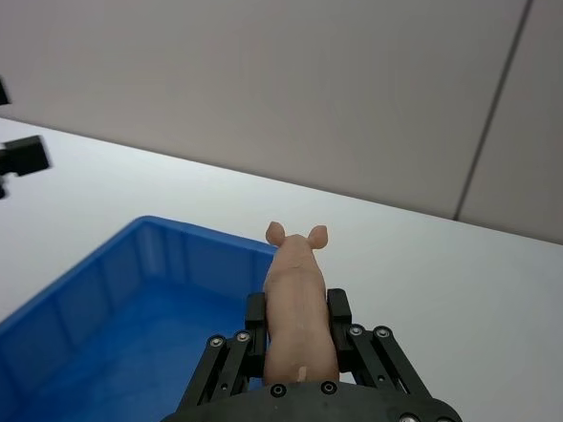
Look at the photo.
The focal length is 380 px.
How far from the pink doll at pixel 296,298 is the spot at pixel 431,419? A rough figure will do.
Answer: Estimated: 3 in.
Depth to the pink doll at pixel 296,298, please. A rough figure will do.
Answer: About 6 in from the camera.
If I'm looking through this camera, how far away is the spot at pixel 431,419? A rough figure will do.
Answer: The spot at pixel 431,419 sits about 4 in away.
Which sits closer to the camera, the spot at pixel 454,388 or the spot at pixel 529,311, in this frame?
Answer: The spot at pixel 454,388 is in front.
Range to the spot at pixel 92,305? A rough figure will do.
Answer: The depth is 13 in.
Let me check the distance from the spot at pixel 454,388 to the spot at pixel 135,381. A rough figure will do.
Answer: I get 10 in.
I'm wondering how far the spot at pixel 92,305 is from the spot at pixel 554,160. A rough figure will do.
Answer: I get 21 in.
What is the distance between the camera and the spot at pixel 135,381? A rough figure will do.
Answer: 12 in or so.
